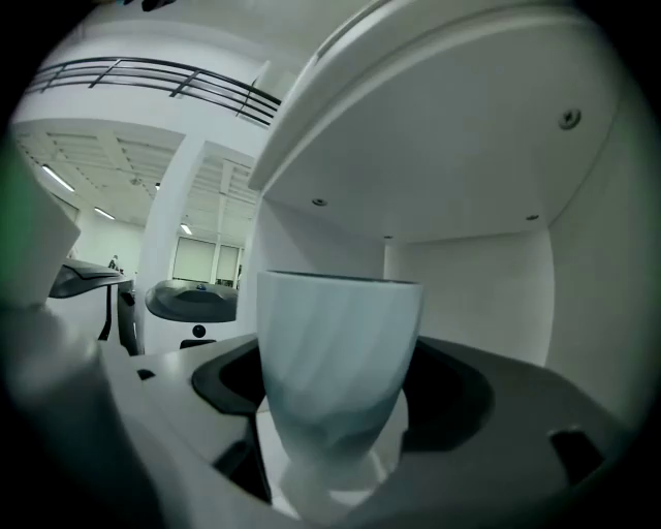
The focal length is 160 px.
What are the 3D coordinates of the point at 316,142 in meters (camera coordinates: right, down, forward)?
(-0.009, -0.064, 0.071)

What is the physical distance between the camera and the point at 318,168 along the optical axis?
92 millimetres

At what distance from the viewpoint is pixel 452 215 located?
0.120m

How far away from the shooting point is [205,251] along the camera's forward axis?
4.560 m

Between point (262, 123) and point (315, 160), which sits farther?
point (262, 123)

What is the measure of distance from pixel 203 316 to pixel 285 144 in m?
0.703

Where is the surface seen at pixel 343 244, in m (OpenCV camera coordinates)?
(0.013, -0.021, 0.193)

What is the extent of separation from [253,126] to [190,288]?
187.9cm

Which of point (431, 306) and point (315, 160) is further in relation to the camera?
point (431, 306)

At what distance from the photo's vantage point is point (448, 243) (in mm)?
193

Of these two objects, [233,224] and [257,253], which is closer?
[257,253]

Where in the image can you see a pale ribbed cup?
[340, 362]

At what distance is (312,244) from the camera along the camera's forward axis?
6.56 inches

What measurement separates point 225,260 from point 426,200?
5767 millimetres

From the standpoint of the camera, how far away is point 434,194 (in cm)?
9.8

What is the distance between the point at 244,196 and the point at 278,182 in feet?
9.694

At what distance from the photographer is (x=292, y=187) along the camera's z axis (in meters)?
0.115

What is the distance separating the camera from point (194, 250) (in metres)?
4.357
